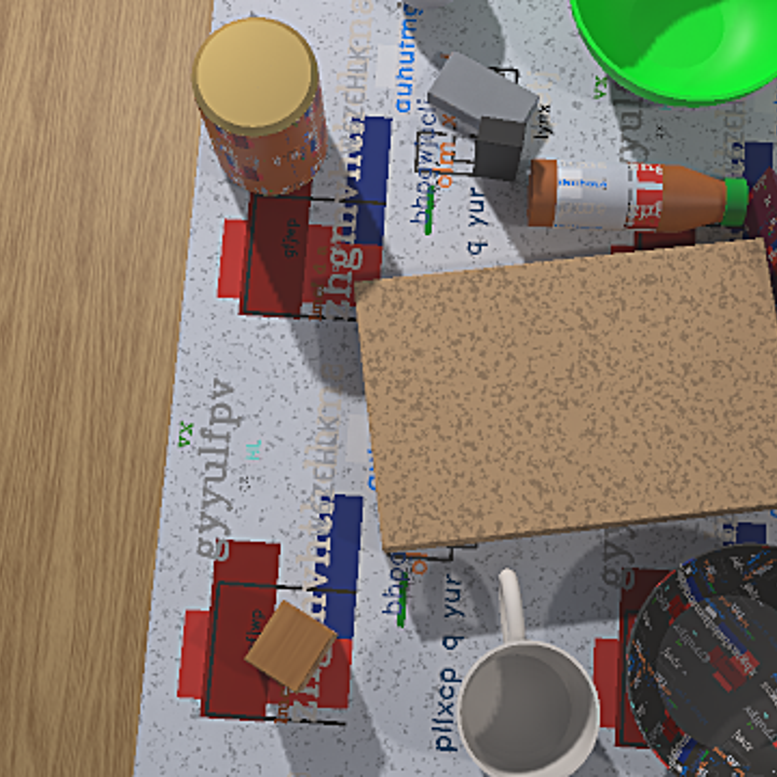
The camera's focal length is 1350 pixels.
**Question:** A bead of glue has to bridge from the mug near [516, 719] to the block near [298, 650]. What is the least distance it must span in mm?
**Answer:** 78mm

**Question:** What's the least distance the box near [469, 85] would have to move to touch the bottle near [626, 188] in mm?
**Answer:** 20mm

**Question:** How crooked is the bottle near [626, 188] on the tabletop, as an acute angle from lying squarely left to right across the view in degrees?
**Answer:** 3 degrees

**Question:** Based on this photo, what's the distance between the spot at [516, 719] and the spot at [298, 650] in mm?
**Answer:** 142mm

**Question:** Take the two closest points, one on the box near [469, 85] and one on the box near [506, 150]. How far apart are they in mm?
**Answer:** 6mm

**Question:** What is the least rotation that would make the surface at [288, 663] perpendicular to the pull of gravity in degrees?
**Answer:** 0 degrees

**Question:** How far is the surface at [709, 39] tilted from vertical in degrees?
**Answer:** 89 degrees

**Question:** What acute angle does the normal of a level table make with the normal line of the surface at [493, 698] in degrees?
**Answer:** 0 degrees

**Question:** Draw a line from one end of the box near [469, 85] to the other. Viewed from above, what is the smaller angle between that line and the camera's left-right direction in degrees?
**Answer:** 30 degrees

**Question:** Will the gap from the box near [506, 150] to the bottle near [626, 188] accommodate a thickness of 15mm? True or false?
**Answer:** False

